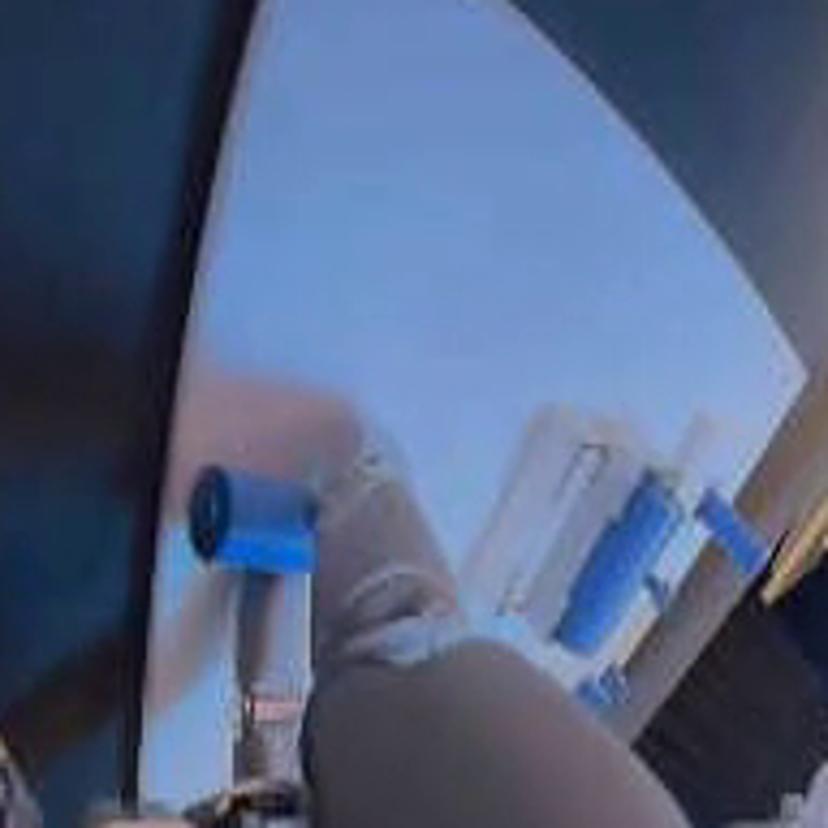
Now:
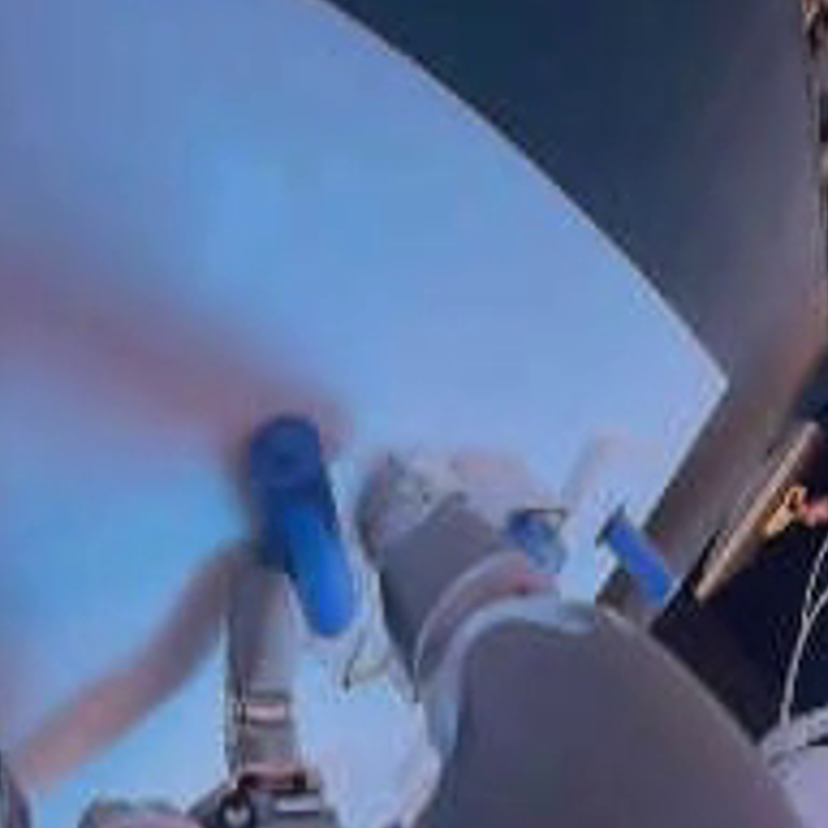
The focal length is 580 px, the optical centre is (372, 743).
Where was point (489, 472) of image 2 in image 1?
[619, 429]
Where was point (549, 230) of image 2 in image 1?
[673, 225]
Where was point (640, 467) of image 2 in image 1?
[733, 447]
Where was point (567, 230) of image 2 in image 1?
[685, 226]
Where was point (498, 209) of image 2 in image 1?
[638, 204]
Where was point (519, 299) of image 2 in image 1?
[648, 282]
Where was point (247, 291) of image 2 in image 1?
[468, 247]
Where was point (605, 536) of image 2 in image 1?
[702, 511]
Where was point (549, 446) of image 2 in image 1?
[662, 411]
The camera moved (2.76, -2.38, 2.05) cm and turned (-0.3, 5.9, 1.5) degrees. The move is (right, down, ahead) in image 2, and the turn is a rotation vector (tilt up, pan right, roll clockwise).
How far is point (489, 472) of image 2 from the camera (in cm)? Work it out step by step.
Match in image 1: (619, 429)
Lens distortion: too large to triangulate
Depth by eye ~ 17.0 cm
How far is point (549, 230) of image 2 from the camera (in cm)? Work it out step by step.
Match in image 1: (673, 225)
Lens distortion: too large to triangulate
Depth by eye ~ 11.7 cm
